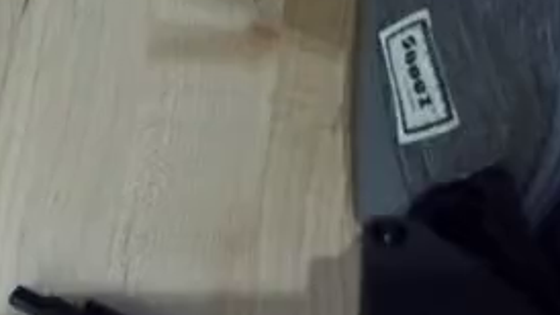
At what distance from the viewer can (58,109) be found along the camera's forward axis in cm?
25.9

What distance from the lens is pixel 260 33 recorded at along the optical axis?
270 mm

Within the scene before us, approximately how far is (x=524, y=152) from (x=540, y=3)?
40 mm

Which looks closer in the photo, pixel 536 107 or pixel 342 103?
pixel 536 107

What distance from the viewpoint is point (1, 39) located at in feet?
0.872

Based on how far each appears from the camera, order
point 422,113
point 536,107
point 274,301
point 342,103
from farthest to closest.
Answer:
point 342,103 > point 274,301 > point 422,113 > point 536,107

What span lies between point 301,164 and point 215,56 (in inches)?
1.97

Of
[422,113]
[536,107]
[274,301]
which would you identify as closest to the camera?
[536,107]

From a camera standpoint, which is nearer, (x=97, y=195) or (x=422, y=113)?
(x=422, y=113)

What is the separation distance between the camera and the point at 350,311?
243mm

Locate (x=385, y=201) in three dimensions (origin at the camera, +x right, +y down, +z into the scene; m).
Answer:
(0.033, 0.014, 0.234)

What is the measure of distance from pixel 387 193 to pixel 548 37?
7.1cm

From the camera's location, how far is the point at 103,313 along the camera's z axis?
23.7 centimetres

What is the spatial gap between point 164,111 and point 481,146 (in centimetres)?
11.1

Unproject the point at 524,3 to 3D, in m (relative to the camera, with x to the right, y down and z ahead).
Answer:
(0.066, -0.042, 0.195)

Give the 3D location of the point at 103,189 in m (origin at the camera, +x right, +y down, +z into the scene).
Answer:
(-0.058, 0.010, 0.252)

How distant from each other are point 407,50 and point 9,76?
13.6 cm

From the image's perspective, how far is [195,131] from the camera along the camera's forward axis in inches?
10.18

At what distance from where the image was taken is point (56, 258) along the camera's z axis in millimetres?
245

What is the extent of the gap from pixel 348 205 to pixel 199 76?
6.9 centimetres

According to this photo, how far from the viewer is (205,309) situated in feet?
0.793

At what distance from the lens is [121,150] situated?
25.6 centimetres

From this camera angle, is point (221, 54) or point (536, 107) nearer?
point (536, 107)
